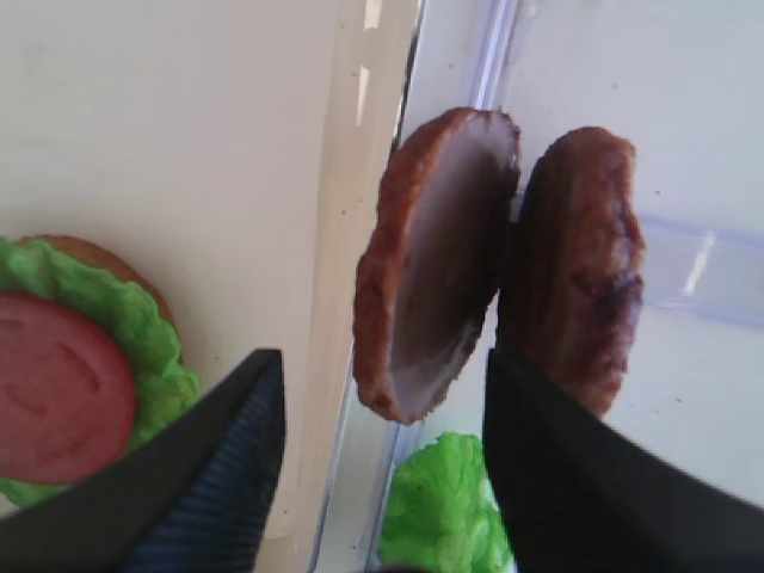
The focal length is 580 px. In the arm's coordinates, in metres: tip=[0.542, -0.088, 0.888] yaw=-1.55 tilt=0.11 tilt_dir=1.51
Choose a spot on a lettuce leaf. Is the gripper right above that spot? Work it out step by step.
Lettuce leaf: at (444, 525)
Going straight down, the gripper lands at: (390, 348)
Error right in the image ≈ 0.018 m
Error up in the image ≈ -0.113 m
Image right, in the arm's axes = (cos(yaw), sin(yaw)) = (cos(-1.55), sin(-1.55)) = (0.021, -1.000)
Image up, in the arm's axes = (-sin(yaw), cos(yaw)) = (1.000, 0.021)
Move = error right · image right + error up · image up = 0.018 · (0.021, -1.000) + (-0.113) · (1.000, 0.021) = (-0.113, -0.020) m
Goal = tip + move = (0.542, -0.088) + (-0.113, -0.020) = (0.429, -0.108) m
Distance to move = √((-0.113)² + (-0.020)²) = 0.115 m
Lined up (within 0.02 m)? 0.115 ≥ 0.02, so no
